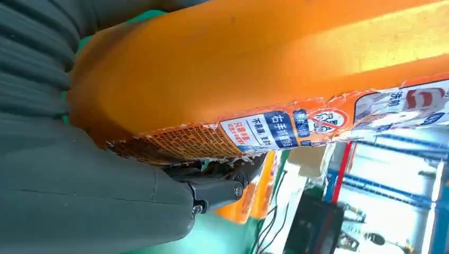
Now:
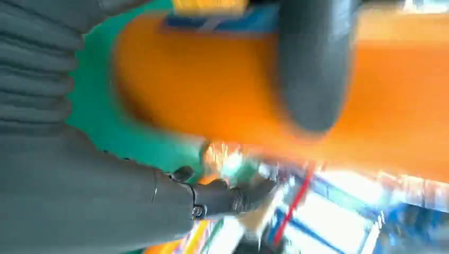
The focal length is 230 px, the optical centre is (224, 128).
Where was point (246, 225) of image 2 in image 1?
[309, 162]
